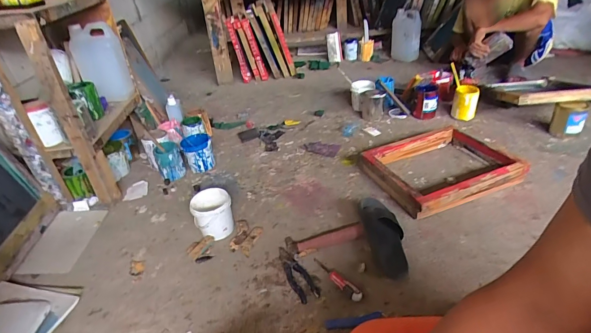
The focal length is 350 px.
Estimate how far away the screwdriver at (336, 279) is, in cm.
93.1
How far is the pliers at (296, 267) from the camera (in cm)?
96.3
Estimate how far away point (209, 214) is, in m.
1.065
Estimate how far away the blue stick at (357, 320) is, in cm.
82.9
